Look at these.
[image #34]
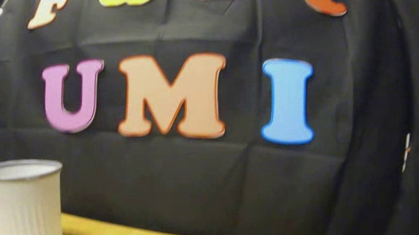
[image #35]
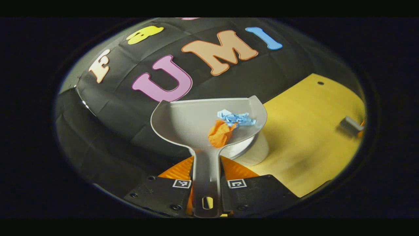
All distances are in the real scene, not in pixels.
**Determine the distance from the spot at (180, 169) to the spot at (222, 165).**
approx. 0.045 m

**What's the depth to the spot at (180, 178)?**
approx. 0.078 m

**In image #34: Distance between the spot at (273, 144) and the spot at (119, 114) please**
approx. 0.476 m

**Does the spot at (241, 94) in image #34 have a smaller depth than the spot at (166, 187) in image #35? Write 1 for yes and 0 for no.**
0

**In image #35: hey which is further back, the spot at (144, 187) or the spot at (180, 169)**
the spot at (180, 169)

